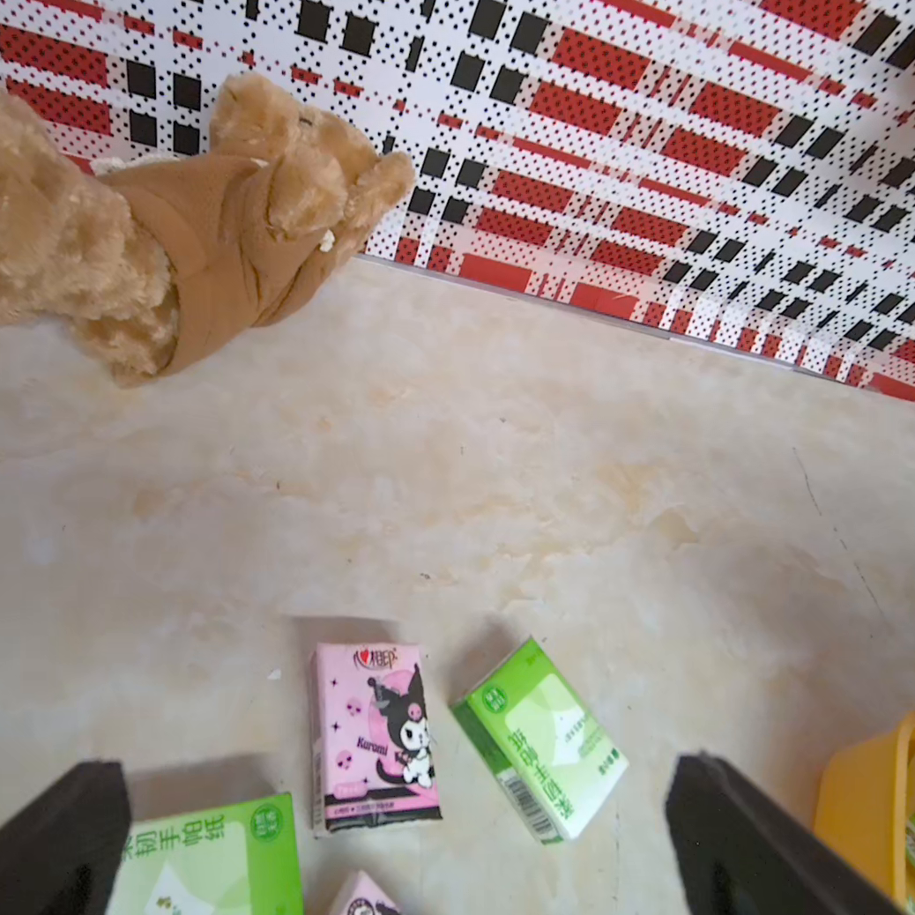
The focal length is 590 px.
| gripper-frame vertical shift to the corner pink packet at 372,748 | 13.7 centimetres down. |
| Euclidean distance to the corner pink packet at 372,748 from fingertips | 17.9 centimetres. |
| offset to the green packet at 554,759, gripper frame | 7.6 centimetres to the right, 16.0 centimetres down, 12.6 centimetres forward. |
